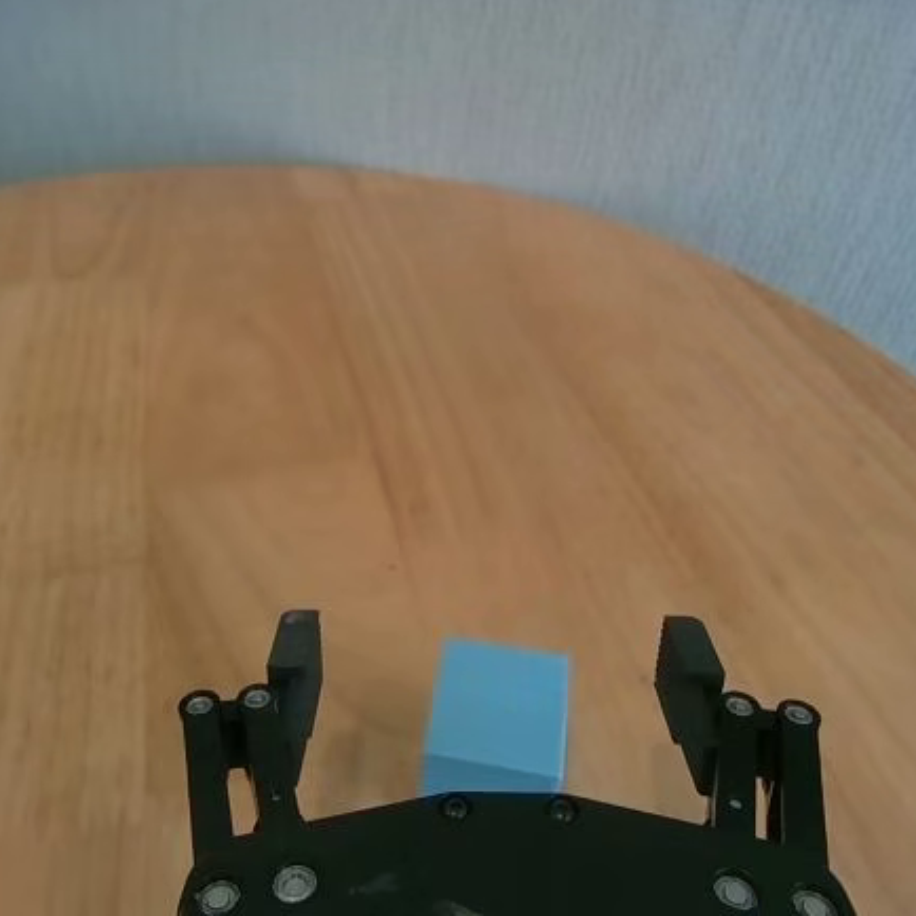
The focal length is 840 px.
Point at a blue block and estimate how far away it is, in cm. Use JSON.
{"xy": [497, 737], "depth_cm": 17.9}
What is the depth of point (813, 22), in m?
0.370
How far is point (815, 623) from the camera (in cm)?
24.3
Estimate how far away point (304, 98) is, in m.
0.450
